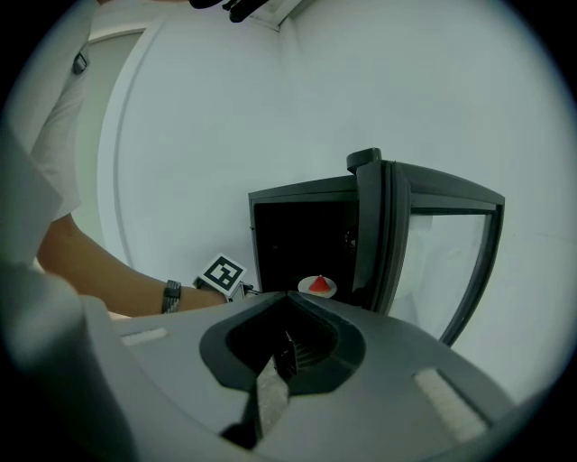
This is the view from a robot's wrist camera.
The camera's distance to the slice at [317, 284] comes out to 48 cm.
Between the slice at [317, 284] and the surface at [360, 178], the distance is 45 cm.
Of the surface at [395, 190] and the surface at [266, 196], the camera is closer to the surface at [395, 190].
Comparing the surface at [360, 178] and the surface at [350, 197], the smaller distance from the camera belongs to the surface at [360, 178].
